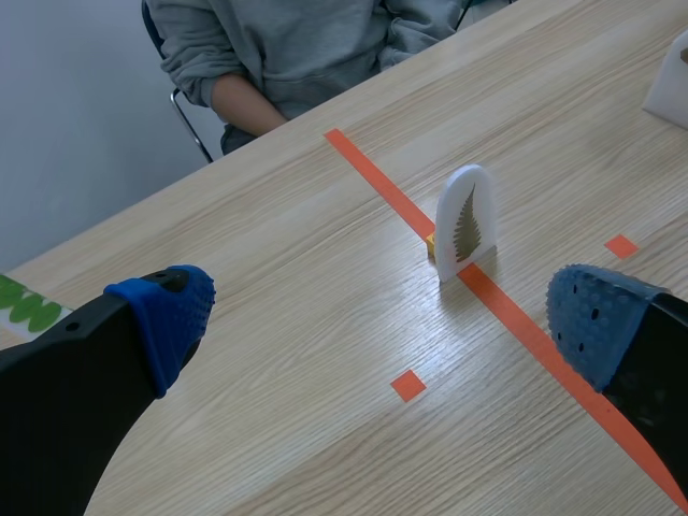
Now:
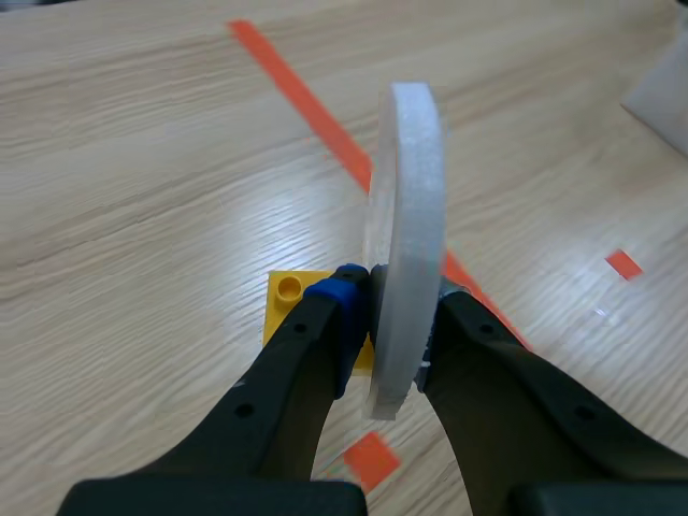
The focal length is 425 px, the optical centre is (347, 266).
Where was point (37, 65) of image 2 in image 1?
[228, 189]
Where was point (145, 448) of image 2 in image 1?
[289, 382]
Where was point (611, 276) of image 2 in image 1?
[607, 257]
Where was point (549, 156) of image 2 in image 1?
[562, 171]
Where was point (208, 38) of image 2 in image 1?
[313, 148]
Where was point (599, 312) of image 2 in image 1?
hidden
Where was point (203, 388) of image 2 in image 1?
[317, 351]
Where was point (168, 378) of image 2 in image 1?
[299, 347]
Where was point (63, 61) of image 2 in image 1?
[240, 184]
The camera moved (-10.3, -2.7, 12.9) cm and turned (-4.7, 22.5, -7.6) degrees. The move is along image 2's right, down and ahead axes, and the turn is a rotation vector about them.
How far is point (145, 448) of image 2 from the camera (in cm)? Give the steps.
Same point in image 1: (289, 382)
Lens distortion: small
With the camera's turn undone = (289, 382) rotated by (4.7, -22.5, 7.6) degrees = (87, 338)
Parallax in y = 338 - 448 = -110 px
Pixels from centre = 338 - 266 = 72 px
Depth = (focal length · move down - pixels from centre · move ahead) / parallax = (425 · (-2.7) - 72 · 12.9) / (-110) = (-1147.5 - 928.8) / (-110) = -2076.3 / (-110) = 18.9 cm
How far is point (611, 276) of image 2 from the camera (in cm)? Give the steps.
Same point in image 1: (607, 257)
Lens distortion: small
With the camera's turn undone = (607, 257) rotated by (4.7, -22.5, 7.6) degrees = (416, 245)
Parallax in x = 416 - 611 = -195 px
Pixels from centre = 416 - 347 = 69 px
Depth = (focal length · move right - pixels from centre · move ahead) / parallax = (425 · (-10.3) - 69 · 12.9) / (-195) = (-4377.5 - 890.1) / (-195) = -5267.6 / (-195) = 27.0 cm
